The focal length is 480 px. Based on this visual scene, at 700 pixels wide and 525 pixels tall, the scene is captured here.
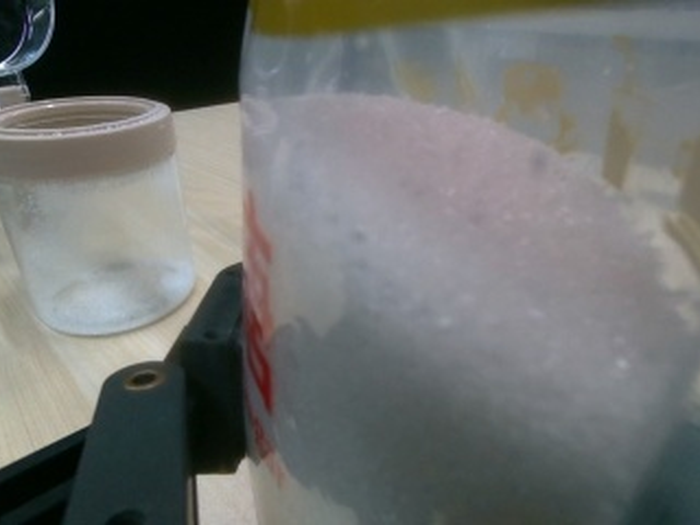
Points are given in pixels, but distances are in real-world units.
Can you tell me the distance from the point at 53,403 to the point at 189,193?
227 mm

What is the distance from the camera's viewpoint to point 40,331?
0.215 metres

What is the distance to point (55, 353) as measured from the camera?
0.663 ft

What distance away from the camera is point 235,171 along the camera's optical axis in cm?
42.1

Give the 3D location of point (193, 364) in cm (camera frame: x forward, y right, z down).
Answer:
(7.2, -2.4, 1.6)

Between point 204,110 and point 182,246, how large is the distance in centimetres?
47.1

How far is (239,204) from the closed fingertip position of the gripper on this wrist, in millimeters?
263

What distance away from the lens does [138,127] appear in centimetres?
18.4

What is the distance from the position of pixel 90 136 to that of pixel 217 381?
141 millimetres

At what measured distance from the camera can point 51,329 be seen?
216mm

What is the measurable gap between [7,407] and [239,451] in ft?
0.502

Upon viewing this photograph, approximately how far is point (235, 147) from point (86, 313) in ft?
1.040

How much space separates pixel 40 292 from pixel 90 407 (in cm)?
6.4

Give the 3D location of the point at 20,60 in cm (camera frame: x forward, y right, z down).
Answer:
(21.7, -15.7, -9.7)

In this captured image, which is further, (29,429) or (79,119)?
(79,119)

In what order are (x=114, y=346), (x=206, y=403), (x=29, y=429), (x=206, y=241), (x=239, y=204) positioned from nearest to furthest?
(x=206, y=403) < (x=29, y=429) < (x=114, y=346) < (x=206, y=241) < (x=239, y=204)

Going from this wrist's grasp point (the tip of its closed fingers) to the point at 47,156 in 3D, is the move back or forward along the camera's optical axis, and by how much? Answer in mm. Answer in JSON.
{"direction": "forward", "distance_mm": 56}

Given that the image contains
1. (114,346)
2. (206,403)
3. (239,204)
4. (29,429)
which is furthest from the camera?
(239,204)

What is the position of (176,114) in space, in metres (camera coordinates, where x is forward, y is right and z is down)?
(0.621, -0.232, -0.197)

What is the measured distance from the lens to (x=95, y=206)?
0.607ft

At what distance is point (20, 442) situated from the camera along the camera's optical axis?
6.29 inches

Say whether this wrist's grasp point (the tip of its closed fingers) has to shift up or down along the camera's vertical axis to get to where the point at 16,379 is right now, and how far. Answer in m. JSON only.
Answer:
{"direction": "down", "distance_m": 0.042}

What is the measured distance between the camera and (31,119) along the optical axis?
210 mm

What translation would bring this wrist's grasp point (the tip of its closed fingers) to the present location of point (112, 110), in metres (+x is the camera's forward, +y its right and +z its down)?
(0.112, -0.118, -0.081)

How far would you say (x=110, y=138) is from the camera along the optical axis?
0.176 metres

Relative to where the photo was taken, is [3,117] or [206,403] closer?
[206,403]

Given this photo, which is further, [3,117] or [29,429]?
[3,117]
